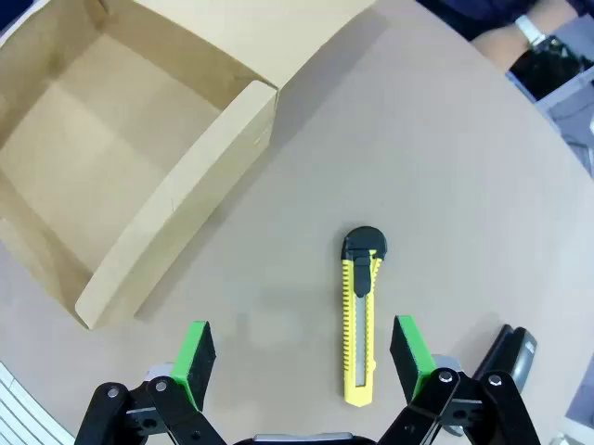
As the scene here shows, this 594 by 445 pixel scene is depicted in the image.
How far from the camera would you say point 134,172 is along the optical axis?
0.832 feet

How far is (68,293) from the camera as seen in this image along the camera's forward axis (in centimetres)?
17.1

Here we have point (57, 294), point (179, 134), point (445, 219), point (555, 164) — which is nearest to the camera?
point (57, 294)

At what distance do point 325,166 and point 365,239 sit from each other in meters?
0.07

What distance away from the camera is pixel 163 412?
8.1 cm

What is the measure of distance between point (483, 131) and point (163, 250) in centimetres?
32.8

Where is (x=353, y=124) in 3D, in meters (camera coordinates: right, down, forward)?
(0.050, -0.094, 0.290)

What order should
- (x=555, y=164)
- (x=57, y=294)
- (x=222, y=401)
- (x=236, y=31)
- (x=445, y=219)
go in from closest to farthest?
(x=57, y=294) < (x=236, y=31) < (x=222, y=401) < (x=445, y=219) < (x=555, y=164)

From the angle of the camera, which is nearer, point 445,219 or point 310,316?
point 310,316

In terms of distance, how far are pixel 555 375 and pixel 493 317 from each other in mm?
147

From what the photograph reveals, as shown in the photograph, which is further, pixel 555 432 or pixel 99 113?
pixel 555 432

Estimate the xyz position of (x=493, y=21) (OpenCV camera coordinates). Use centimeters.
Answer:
(28.3, -30.1, 36.2)

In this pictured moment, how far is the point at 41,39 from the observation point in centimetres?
20.4

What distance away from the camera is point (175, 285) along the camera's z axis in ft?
0.81

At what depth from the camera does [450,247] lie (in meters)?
0.29

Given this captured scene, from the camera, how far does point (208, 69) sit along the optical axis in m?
0.23

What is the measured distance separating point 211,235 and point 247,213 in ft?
0.11

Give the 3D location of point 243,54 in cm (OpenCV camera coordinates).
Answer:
(-3.4, -11.1, 19.2)

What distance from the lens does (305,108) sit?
28.5 cm

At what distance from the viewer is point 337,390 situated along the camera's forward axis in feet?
0.83

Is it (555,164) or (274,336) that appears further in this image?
(555,164)

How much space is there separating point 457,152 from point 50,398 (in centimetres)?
44.8

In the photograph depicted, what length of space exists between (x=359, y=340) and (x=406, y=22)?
1.123ft
